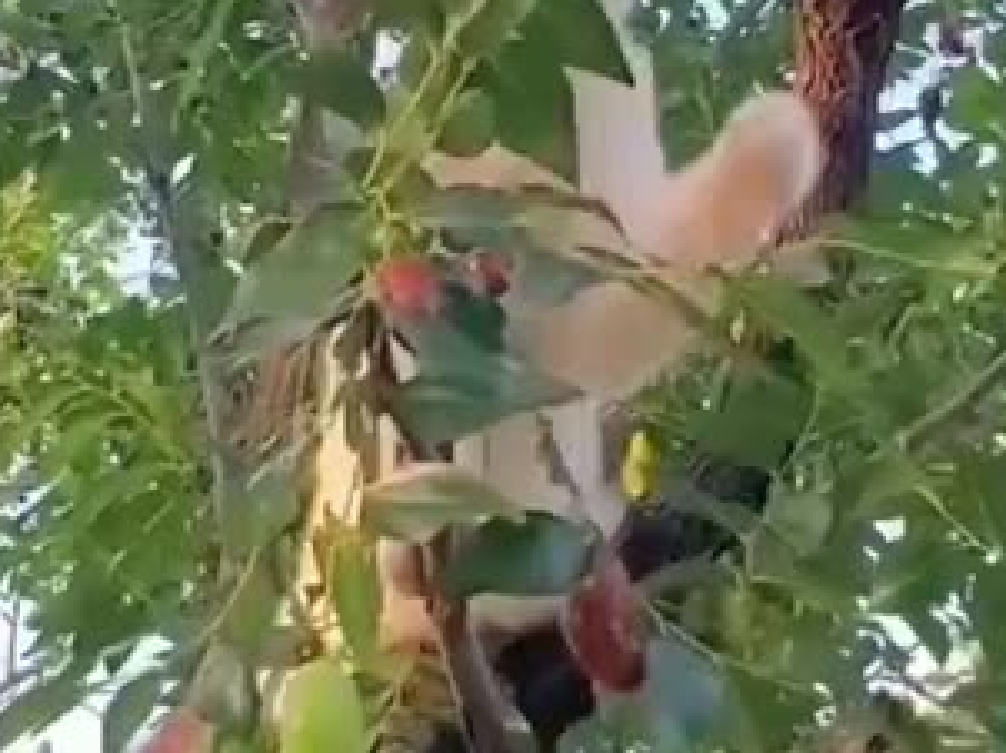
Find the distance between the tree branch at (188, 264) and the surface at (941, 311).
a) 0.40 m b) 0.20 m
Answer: a) 0.40 m
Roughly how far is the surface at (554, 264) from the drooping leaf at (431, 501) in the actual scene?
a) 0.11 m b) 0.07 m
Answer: a) 0.11 m
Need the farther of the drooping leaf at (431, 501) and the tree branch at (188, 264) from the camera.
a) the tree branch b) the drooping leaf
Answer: a) the tree branch
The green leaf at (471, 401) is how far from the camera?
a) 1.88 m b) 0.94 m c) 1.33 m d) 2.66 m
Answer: a) 1.88 m
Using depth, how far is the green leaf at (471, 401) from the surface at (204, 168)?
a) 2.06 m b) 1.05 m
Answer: b) 1.05 m
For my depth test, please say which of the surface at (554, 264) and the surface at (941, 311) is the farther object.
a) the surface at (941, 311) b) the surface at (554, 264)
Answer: a) the surface at (941, 311)
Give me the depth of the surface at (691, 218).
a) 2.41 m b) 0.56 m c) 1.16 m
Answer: a) 2.41 m
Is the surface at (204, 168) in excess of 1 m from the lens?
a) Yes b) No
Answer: a) Yes
